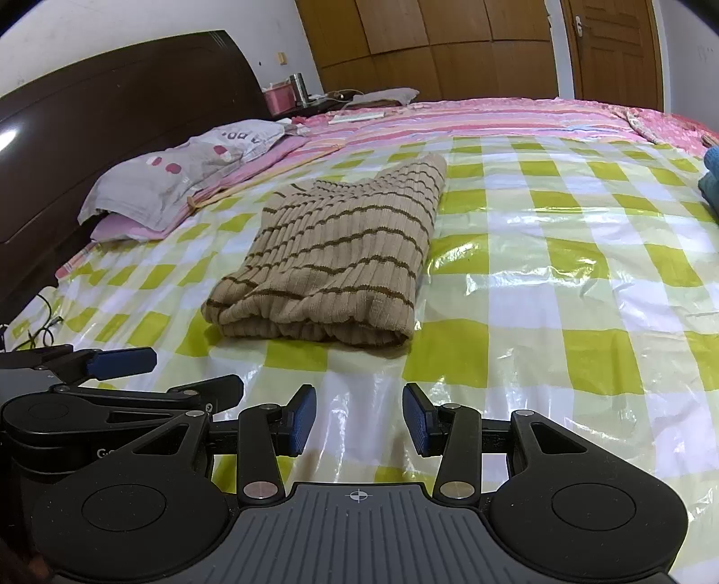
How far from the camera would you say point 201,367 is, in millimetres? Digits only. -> 266
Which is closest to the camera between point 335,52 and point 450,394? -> point 450,394
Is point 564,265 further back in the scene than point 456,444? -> yes
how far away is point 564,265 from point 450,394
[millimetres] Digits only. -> 162
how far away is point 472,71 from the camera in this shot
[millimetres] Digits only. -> 1729
